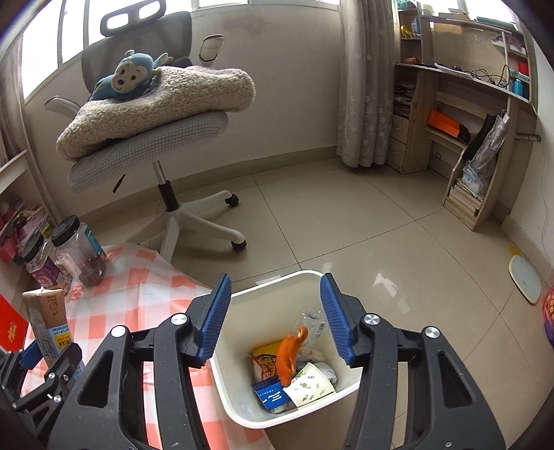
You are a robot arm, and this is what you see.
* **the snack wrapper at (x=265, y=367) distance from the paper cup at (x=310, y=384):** 0.131 meters
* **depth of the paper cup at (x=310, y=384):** 0.320 meters
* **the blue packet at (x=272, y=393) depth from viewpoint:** 0.341 meters
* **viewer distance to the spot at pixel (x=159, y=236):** 0.883 meters
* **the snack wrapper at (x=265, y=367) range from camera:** 0.413 meters
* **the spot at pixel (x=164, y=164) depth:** 1.095 meters
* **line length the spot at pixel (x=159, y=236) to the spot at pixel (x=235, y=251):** 0.403 meters
